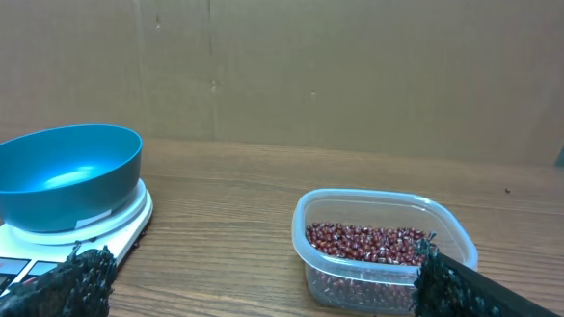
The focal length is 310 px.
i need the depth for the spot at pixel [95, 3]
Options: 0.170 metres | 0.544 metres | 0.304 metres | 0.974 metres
0.544 metres
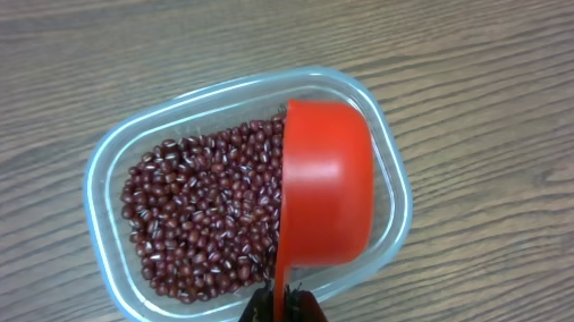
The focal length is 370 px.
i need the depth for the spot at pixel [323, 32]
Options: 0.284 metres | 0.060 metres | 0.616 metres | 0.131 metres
0.284 metres
